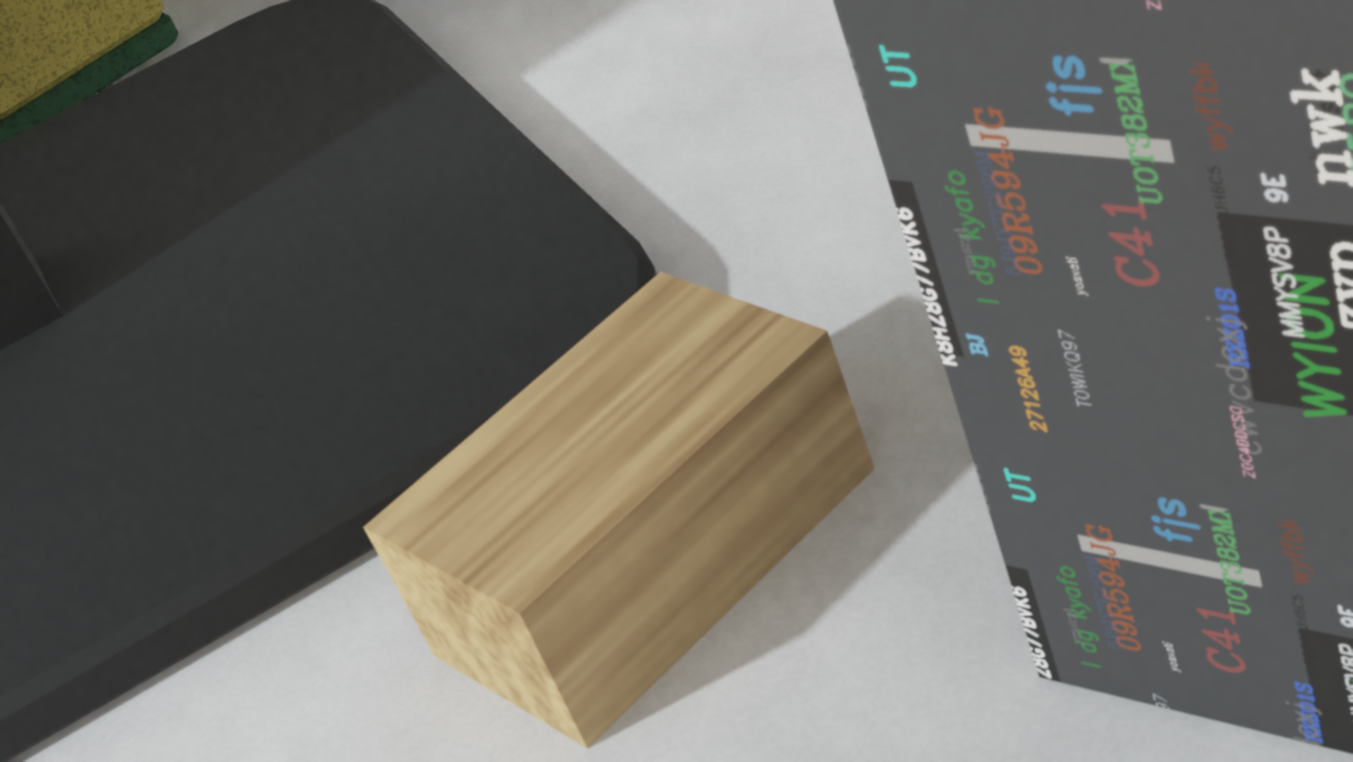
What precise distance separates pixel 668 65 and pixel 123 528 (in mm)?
135

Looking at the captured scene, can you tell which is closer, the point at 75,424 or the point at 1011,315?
the point at 1011,315

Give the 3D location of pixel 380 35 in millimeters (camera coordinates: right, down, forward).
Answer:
(-57, -66, 413)

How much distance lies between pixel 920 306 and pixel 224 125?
0.512ft

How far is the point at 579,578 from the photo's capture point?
0.838 ft

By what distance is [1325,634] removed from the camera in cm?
21.7

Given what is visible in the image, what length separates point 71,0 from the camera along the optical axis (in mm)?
447

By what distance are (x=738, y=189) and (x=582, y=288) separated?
0.131 feet

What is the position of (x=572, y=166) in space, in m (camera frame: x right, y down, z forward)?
(-0.018, -0.037, 0.373)

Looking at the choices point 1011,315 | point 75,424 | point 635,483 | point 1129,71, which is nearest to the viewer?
point 1129,71

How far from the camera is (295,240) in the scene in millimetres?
363

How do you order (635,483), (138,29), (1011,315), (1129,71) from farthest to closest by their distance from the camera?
(138,29), (635,483), (1011,315), (1129,71)

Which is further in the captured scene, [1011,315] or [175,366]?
[175,366]

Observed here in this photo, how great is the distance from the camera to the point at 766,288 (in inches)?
12.88

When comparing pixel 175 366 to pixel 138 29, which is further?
pixel 138 29

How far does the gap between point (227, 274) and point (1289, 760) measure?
0.658 feet

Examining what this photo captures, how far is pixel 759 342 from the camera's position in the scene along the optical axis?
27.6 centimetres

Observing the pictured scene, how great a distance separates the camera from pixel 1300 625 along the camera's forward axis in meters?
0.218

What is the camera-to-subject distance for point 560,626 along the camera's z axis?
25.5cm

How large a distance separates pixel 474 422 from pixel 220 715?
0.054m

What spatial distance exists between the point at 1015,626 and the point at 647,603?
0.045 metres

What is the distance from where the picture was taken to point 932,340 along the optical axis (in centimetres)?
30.5

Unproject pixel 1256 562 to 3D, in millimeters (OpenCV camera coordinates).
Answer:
(58, 18, 216)
